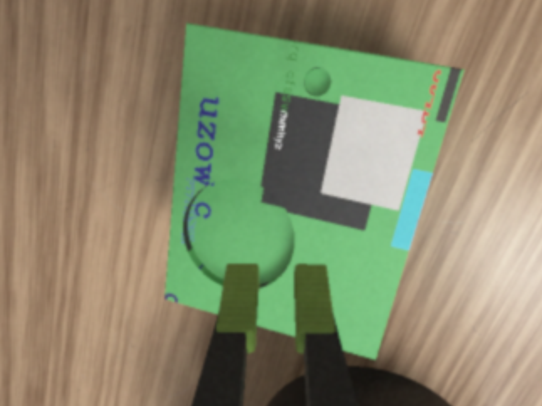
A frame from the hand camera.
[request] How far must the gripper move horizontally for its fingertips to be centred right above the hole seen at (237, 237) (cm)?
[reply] 3.1 cm.
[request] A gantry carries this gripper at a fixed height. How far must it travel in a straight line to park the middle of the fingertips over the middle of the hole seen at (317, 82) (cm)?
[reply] 5.0 cm.
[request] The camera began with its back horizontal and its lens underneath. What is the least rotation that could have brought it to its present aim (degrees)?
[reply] 20 degrees.
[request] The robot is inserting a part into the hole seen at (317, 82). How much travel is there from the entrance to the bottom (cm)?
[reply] 0.3 cm.
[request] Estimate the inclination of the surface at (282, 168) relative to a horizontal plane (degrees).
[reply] 0 degrees.
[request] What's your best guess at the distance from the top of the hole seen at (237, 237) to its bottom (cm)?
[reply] 0.5 cm.
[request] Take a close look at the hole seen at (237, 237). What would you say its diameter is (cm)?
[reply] 4.8 cm.
